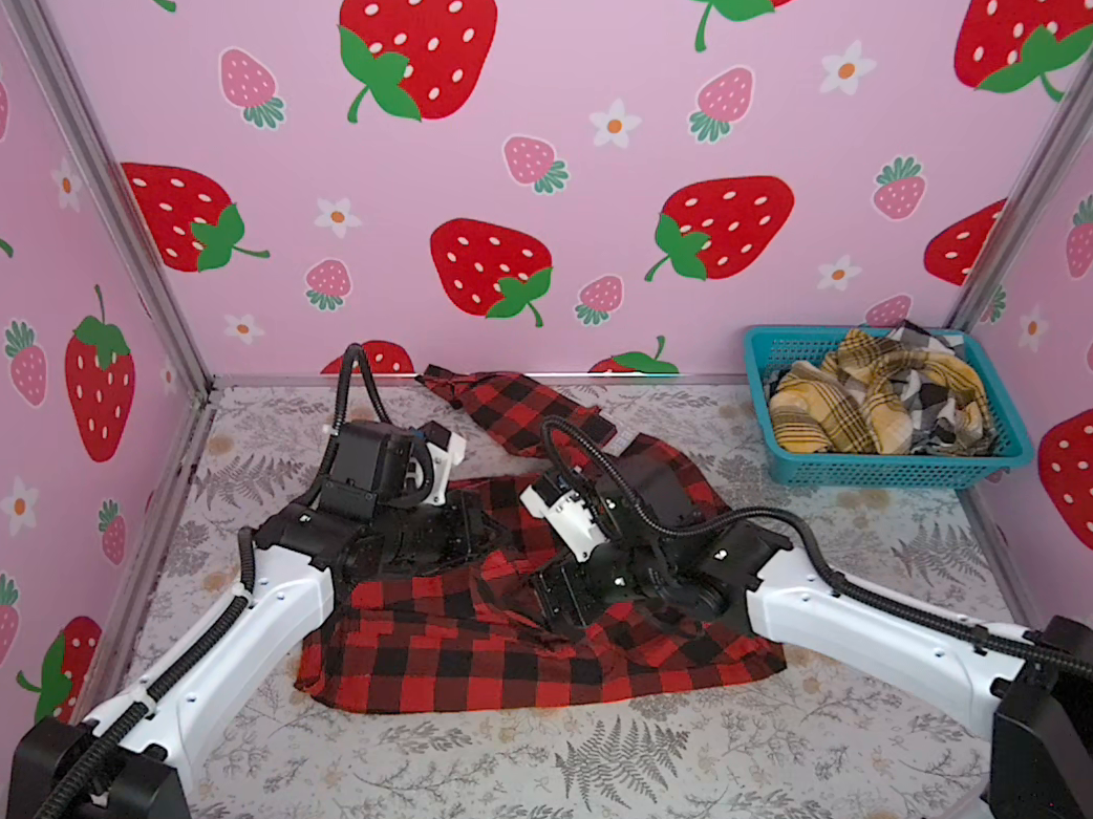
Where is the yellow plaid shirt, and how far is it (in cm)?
(871, 396), 107.7 cm
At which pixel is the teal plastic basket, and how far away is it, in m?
(902, 405), 1.069 m
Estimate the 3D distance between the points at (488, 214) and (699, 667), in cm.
65.4
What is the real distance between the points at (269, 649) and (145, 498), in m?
0.719
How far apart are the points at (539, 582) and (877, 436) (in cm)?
58.9
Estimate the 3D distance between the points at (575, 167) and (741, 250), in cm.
27.6
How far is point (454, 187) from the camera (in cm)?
101.7
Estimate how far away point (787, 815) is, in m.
0.824
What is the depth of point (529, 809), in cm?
82.9
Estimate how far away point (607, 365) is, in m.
1.255
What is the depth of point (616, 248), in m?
1.098
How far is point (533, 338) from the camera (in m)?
1.209
